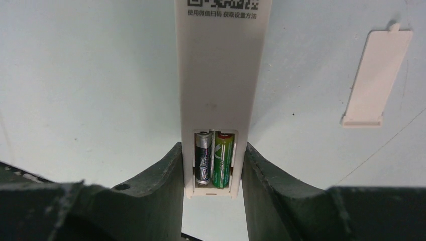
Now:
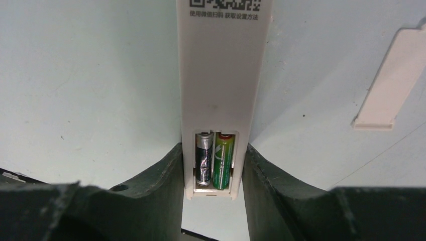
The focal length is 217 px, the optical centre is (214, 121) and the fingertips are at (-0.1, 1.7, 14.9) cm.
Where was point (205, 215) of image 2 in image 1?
[207, 217]
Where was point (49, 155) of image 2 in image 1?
[64, 156]
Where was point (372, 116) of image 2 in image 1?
[359, 113]
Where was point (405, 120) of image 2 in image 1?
[392, 117]
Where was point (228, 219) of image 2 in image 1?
[228, 221]
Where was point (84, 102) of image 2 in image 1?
[96, 105]
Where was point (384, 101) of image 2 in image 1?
[368, 98]
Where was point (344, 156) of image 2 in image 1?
[338, 155]
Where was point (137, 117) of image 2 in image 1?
[143, 117]
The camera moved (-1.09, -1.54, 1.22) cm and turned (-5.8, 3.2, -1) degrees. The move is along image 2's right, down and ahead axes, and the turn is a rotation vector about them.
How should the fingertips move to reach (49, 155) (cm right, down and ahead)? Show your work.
In image 1: (64, 156)
Lens distortion: small
With the camera's turn undone = (64, 156) rotated by (5.8, -3.2, 1) degrees = (47, 132)
Disparity in y = 132 − 155 = -23 px
Pixels from centre = 132 − 121 = 11 px
Depth = (focal length × move down − pixels from centre × move ahead) ÷ disparity = (217 × (-1.54) − 11 × 1.22) ÷ (-23) = (-334.18 − 13.42) ÷ (-23) = -347.6 ÷ (-23) = 15.1 cm
Right of the camera ≈ -11.7 cm
Down from the camera ≈ 2.4 cm
Offset = (right, down, depth) − fingertips = (-11.7, 2.4, 15.1) − (-0.1, 1.7, 14.9) = (-11.6, 0.7, 0.2) cm
Is that point where the fingertips would close? no
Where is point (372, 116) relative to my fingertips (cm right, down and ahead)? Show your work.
In image 1: (359, 113)
Lens distortion: small
With the camera's turn undone = (359, 113) rotated by (5.8, -3.2, 1) degrees = (343, 94)
Disparity in x = 343 − 372 = -29 px
Pixels from centre = 343 − 214 = 129 px
Depth = (focal length × move right − pixels from centre × move ahead) ÷ disparity = (217 × (-1.09) − 129 × 1.22) ÷ (-29) = (-236.53 − 157.38) ÷ (-29) = -393.91 ÷ (-29) = 13.6 cm
Right of the camera = (x − centre x) × depth ÷ focal length = (372 − 214) × 13.6 ÷ 217 = 9.9 cm
Down from the camera = (y − centre y) × depth ÷ focal length = (116 − 121) × 13.6 ÷ 217 = -0.3 cm
Offset = (right, down, depth) − fingertips = (9.9, -0.3, 13.6) − (-0.1, 1.7, 14.9) = (10.0, -2.0, -1.3) cm
Is that point where the fingertips would close? no
